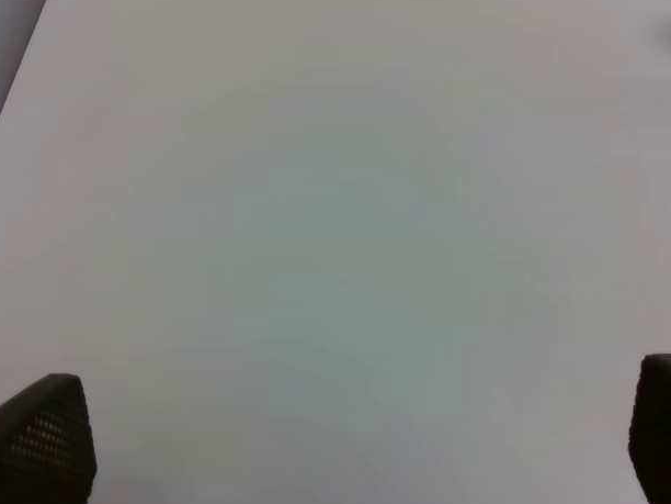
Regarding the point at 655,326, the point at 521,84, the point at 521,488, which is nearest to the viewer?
the point at 521,488

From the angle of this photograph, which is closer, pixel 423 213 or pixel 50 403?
pixel 50 403

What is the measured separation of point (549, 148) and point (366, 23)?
181mm

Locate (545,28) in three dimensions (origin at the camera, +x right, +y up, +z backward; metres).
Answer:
(0.165, 0.176, -0.530)

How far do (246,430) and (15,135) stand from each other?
279mm

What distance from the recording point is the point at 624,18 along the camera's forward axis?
53.4 cm

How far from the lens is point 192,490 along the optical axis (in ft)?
1.141

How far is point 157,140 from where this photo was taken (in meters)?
0.477

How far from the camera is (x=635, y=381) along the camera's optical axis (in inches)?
14.70

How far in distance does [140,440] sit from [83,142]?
0.735 ft

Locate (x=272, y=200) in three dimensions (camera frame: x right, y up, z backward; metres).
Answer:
(-0.042, 0.034, -0.447)

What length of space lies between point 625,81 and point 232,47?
29.7 centimetres

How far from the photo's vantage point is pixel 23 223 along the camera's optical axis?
0.441 m

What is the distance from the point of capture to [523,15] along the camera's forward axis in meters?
0.538

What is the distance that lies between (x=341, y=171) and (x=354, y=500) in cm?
21.5

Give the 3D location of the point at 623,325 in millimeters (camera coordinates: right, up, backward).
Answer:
(168, -43, -392)

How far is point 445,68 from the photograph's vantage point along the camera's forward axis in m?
0.508

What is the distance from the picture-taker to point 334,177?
455 millimetres

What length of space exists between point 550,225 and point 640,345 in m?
0.091

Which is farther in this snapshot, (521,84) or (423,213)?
(521,84)

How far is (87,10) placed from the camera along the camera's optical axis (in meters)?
0.554

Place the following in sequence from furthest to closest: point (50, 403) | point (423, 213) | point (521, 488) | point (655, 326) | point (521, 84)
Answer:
point (521, 84) > point (423, 213) > point (655, 326) > point (521, 488) > point (50, 403)
